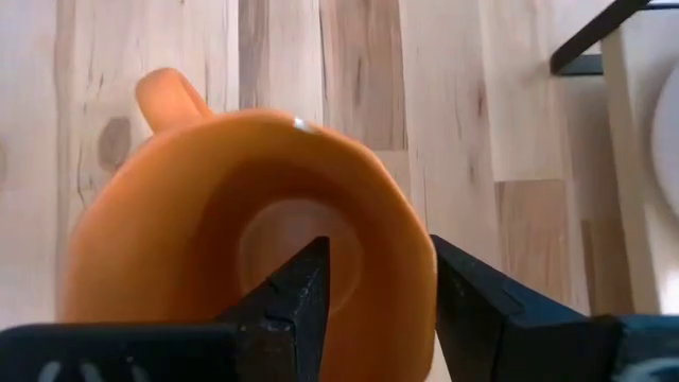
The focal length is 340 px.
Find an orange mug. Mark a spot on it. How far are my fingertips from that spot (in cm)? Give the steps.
Where the fingertips would meet: at (379, 250), depth ~ 10.9 cm
Orange mug: at (246, 181), depth ~ 12.6 cm
Ahead = object depth - fingertip depth = 12.6 - 10.9 = 1.7 cm
Right of the fingertips ~ -4.7 cm
Down from the fingertips ~ -2.2 cm
Straight-line distance = sqrt(ahead**2 + right**2 + down**2) = sqrt(1.7**2 + (-4.7)**2 + (-2.2)**2) = 5.5 cm
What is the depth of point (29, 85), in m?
0.180
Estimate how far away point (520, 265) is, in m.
0.175
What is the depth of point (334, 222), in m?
0.163
